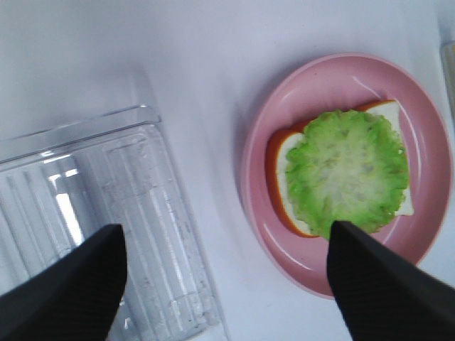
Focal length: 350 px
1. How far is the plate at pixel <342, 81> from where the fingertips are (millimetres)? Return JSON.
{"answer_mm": 241}
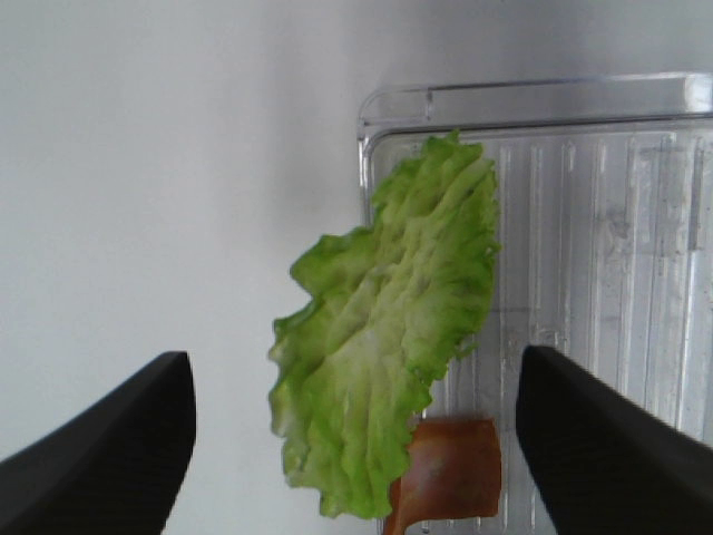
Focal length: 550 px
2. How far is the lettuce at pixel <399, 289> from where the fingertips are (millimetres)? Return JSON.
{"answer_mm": 51}
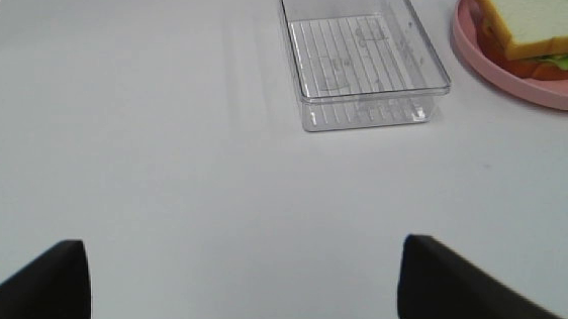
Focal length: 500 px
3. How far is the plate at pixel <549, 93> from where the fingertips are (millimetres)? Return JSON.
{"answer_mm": 449}
